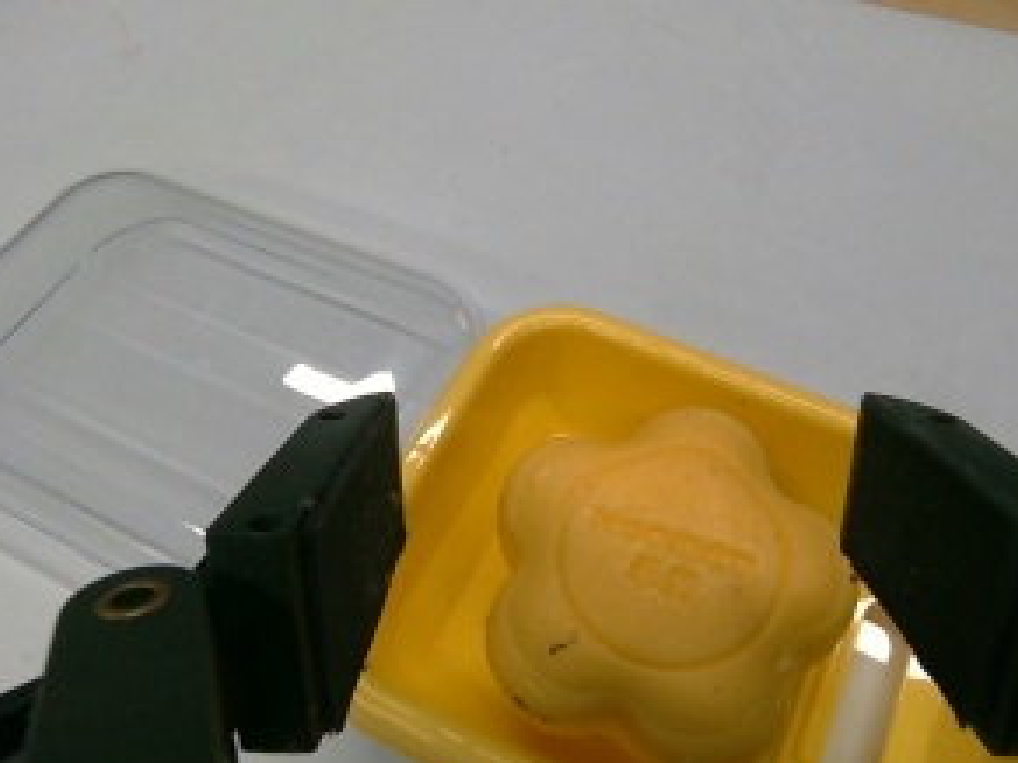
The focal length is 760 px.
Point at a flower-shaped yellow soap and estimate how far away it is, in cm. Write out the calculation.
Location: (676, 603)
Opposite edges: (501, 517), (830, 646)
Apparent span = √((830 − 501)² + (646 − 517)²) = 353 px
Actual span ≈ 5.9 cm
Depth = focal length × actual span ÷ apparent span = 760 × 5.9 ÷ 353 = 12.7 cm
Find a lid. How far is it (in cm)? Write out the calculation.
Location: (99, 390)
Opposite edges: (69, 540), (259, 218)
Apparent span = √((259 − 69)² + (540 − 218)²) = 374 px
Actual span ≈ 10.4 cm
Depth = focal length × actual span ÷ apparent span = 760 × 10.4 ÷ 374 = 21.1 cm
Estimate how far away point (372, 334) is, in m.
0.206
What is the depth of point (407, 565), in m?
0.148
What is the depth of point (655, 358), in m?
0.158
